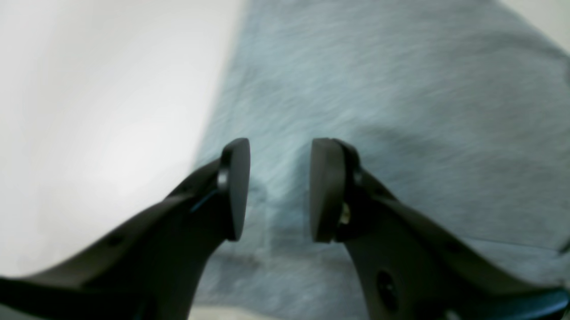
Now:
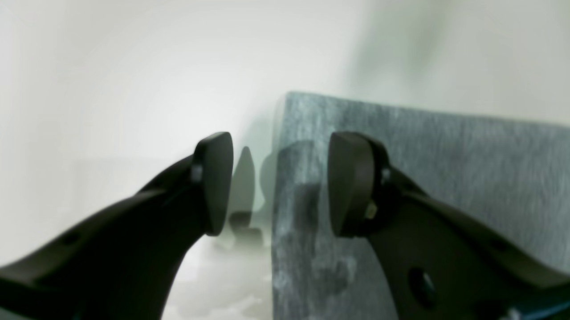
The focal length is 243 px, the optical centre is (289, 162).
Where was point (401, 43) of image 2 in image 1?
out of view
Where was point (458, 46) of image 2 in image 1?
out of view
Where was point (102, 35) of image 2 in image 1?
out of view
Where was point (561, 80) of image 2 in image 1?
out of view
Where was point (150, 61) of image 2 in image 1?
out of view
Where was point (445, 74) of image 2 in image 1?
out of view
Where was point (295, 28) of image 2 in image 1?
out of view
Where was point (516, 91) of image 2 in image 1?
out of view
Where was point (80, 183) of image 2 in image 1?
out of view
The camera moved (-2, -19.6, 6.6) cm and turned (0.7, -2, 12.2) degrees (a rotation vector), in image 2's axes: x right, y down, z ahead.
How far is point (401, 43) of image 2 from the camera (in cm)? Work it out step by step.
Same point in image 1: out of view, so can't triangulate
Estimated depth ≈ 17.9 cm
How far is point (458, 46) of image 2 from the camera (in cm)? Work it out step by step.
Same point in image 1: out of view, so can't triangulate
Estimated depth ≈ 18.3 cm
